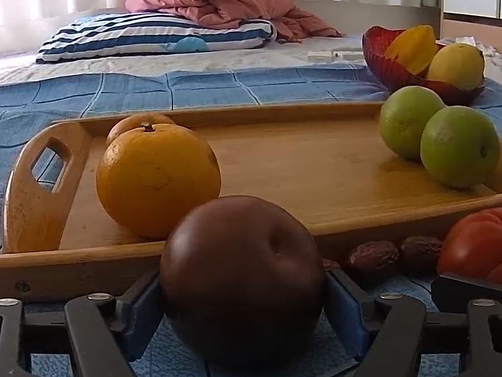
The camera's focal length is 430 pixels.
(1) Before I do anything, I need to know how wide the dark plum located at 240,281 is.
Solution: 5.3 cm
